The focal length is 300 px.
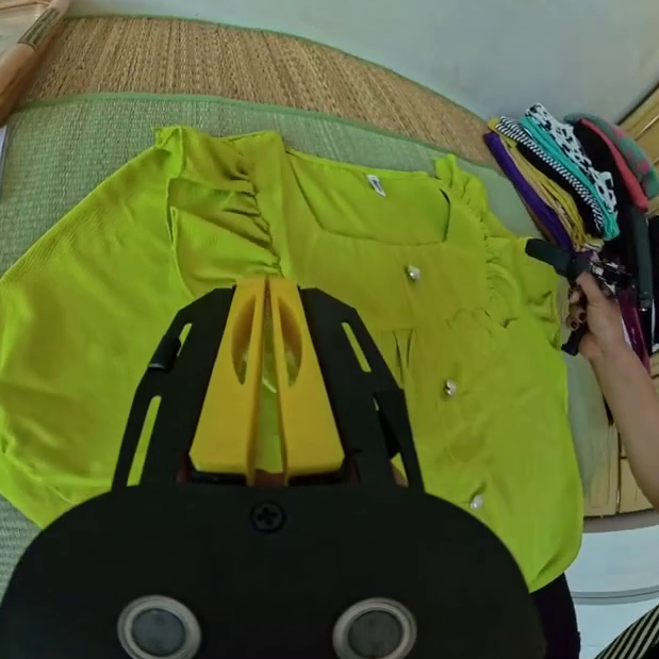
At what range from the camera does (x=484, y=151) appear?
606 millimetres

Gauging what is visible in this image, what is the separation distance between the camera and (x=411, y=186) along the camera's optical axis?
35.2 cm

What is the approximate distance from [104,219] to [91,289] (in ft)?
0.190

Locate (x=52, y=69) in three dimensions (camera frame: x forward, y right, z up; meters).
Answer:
(0.160, -0.319, 0.311)

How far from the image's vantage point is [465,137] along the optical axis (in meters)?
0.572

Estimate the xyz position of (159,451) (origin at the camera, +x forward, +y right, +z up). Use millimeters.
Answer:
(60, -38, -30)

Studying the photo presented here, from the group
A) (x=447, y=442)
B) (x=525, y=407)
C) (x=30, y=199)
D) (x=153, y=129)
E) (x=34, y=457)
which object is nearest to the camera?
(x=34, y=457)

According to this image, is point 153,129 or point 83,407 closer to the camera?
point 83,407

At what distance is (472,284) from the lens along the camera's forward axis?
369 millimetres

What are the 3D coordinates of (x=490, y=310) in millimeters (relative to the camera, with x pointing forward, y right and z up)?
(372, 213, 20)

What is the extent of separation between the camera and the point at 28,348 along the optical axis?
0.410 ft

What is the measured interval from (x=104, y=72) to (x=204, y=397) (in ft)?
1.334

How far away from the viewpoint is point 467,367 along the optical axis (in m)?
0.327

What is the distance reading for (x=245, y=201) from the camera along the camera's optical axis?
0.225 meters

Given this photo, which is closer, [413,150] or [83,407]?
[83,407]

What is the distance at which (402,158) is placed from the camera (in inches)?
15.51

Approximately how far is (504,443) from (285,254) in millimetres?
336

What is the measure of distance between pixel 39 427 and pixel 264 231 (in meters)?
0.218

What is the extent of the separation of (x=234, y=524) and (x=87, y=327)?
0.180 metres

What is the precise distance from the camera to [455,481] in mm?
280

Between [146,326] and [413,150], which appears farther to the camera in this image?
[413,150]

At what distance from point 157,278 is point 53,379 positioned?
101 millimetres

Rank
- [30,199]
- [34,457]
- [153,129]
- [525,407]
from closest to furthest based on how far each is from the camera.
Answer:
[34,457] < [30,199] < [153,129] < [525,407]
